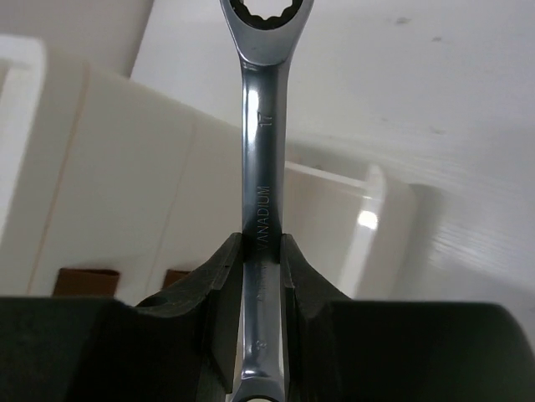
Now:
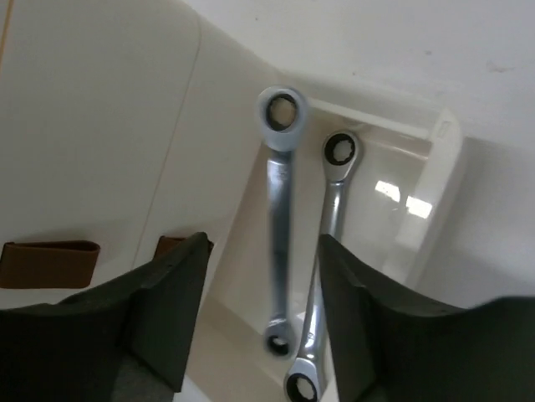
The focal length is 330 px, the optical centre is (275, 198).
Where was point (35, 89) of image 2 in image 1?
[85, 171]
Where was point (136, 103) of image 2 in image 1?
[148, 175]
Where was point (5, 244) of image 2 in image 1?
[60, 269]
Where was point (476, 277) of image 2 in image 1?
hidden
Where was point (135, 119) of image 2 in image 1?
[147, 185]
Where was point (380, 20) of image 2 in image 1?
[347, 97]
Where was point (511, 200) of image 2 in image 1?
[451, 239]
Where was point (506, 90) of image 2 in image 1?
[442, 149]
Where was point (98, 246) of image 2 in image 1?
[119, 273]
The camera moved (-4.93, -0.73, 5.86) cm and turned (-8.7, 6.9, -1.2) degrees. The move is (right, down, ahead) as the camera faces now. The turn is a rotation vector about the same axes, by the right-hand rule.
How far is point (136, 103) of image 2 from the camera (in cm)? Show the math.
Same point in image 1: (148, 175)
Lens distortion: small
Without the rotation = (148, 175) rotated by (8.7, -6.9, 1.2) degrees = (97, 117)
Shift in x = 97 - 136 = -39 px
Pixels from centre = 97 - 275 = -178 px
Depth = (focal length × move right - pixels from centre × move ahead) / shift = (330 × (-4.93) - (-178) × 5.86) / (-39) = (-1626.9 - (-1043.08)) / (-39) = -583.82 / (-39) = 15.0 cm
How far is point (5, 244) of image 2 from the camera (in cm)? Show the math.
Same point in image 1: (60, 269)
Lens distortion: small
Without the rotation = (60, 269) rotated by (8.7, -6.9, 1.2) degrees = (3, 217)
Shift in y = 217 - 244 = -27 px
Pixels from centre = 217 - 198 = 19 px
Depth = (focal length × move down - pixels from centre × move ahead) / shift = (330 × (-0.73) - 19 × 5.86) / (-27) = (-240.9 - 111.34) / (-27) = -352.24 / (-27) = 13.0 cm
